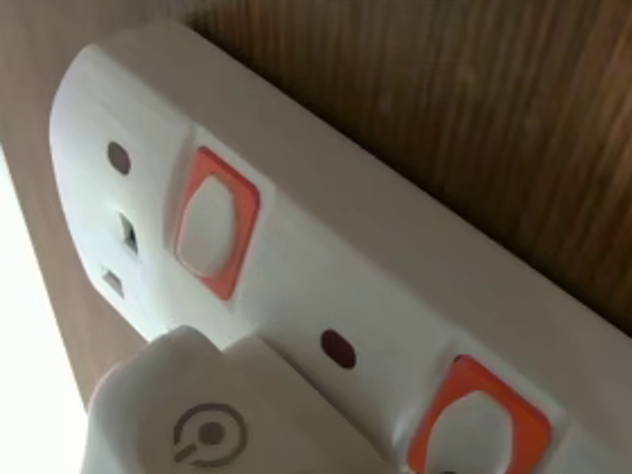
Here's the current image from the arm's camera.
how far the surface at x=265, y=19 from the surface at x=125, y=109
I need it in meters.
0.028 meters.

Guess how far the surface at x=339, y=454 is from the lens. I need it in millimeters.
98 millimeters.

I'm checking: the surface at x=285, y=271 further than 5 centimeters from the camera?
Yes.

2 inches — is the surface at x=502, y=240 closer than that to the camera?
No.

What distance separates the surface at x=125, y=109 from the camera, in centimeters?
12.8 centimeters.

